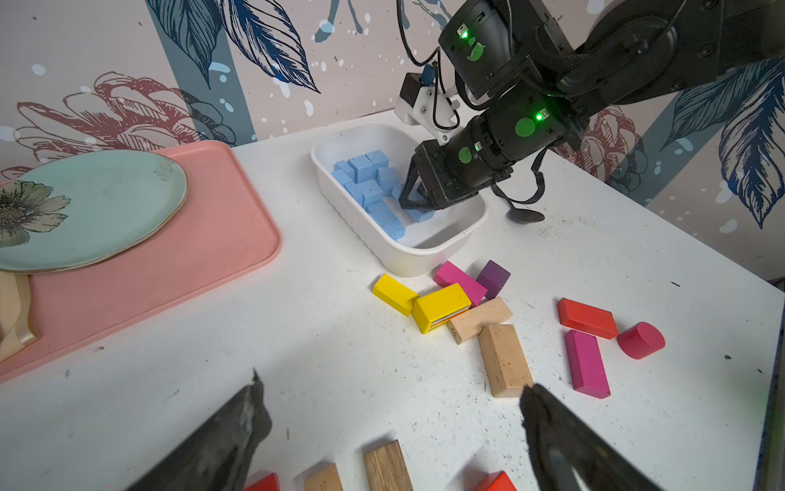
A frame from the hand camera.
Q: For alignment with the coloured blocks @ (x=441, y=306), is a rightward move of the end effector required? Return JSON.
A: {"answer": true}
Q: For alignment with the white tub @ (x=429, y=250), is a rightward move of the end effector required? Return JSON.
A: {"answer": true}
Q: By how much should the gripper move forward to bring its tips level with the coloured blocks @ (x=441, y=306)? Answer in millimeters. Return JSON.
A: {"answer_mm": 172}
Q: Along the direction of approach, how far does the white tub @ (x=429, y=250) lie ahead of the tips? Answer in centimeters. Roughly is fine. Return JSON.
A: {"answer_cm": 20}
